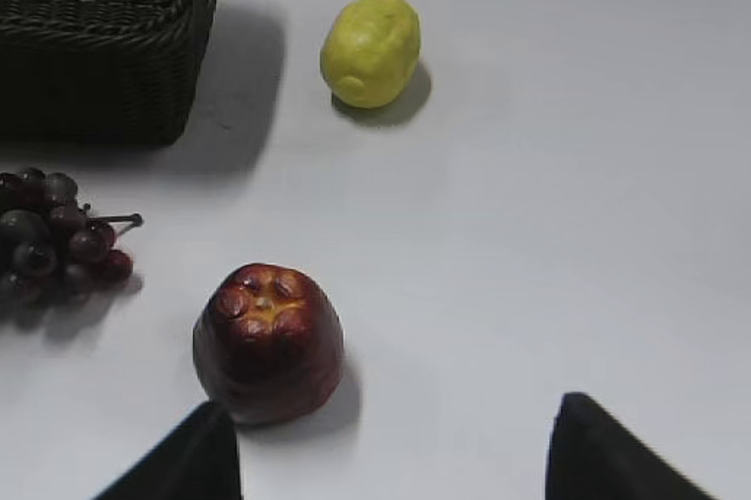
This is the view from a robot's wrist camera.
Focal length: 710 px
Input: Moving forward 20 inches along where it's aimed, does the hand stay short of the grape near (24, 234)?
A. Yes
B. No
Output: B
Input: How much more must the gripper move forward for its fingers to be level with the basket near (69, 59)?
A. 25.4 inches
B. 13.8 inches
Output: B
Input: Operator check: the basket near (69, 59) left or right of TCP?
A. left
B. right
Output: A
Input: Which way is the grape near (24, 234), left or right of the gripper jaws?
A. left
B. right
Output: A
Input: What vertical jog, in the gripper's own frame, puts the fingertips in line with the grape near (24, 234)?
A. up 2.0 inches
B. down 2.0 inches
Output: B
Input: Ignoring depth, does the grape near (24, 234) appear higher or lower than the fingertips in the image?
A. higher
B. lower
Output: A
